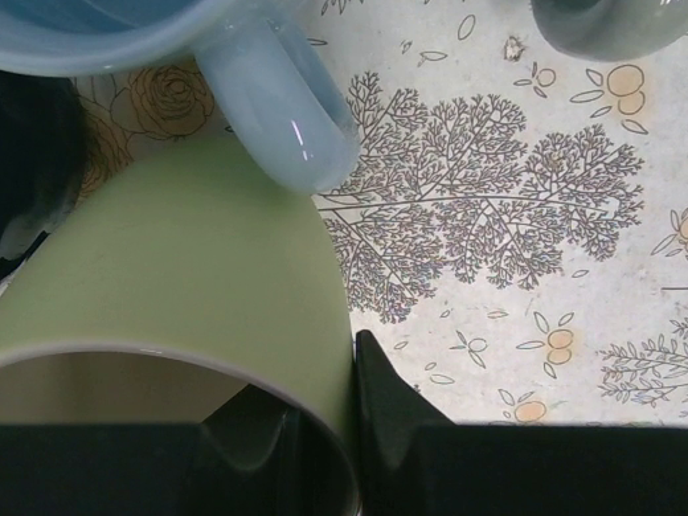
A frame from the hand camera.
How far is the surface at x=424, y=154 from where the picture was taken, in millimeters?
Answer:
Close to 187 mm.
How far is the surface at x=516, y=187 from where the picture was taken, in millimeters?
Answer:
Close to 191 mm.
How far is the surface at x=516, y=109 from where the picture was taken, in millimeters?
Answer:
Close to 180 mm.
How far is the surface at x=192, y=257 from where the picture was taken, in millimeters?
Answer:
Close to 99 mm.
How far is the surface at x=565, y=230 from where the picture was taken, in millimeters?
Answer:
Close to 198 mm.
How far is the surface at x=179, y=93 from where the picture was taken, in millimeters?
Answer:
Close to 180 mm.
